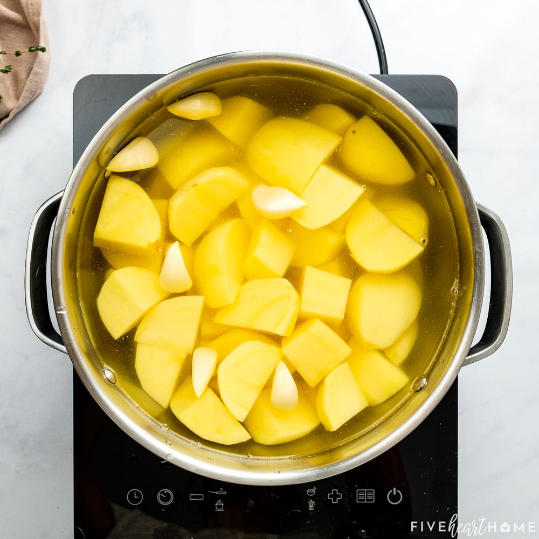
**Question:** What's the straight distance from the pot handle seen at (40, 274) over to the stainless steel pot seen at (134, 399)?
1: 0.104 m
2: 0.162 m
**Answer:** 1

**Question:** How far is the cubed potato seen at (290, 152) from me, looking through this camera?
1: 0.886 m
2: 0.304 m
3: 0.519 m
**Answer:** 3

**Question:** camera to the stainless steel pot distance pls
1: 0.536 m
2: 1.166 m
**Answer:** 1

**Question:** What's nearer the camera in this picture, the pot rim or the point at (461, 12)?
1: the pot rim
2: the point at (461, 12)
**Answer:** 1

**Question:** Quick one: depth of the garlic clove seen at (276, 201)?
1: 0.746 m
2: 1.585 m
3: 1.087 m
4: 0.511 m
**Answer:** 4

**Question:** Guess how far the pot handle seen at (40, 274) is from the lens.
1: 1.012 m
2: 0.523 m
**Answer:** 2

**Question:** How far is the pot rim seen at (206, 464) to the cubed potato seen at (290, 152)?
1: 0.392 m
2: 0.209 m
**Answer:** 2

